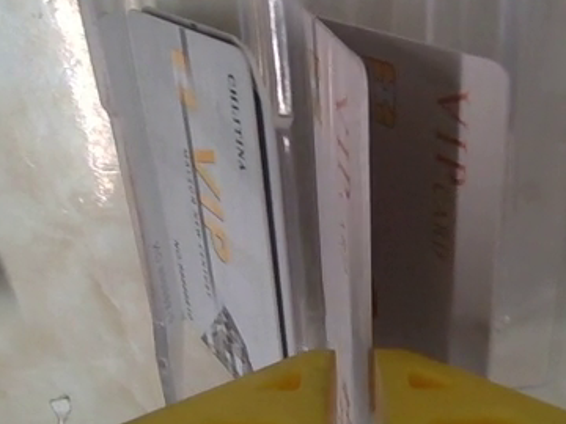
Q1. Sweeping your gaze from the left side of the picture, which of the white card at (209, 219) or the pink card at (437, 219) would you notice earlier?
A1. The white card.

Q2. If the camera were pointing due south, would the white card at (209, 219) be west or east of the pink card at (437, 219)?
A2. East.

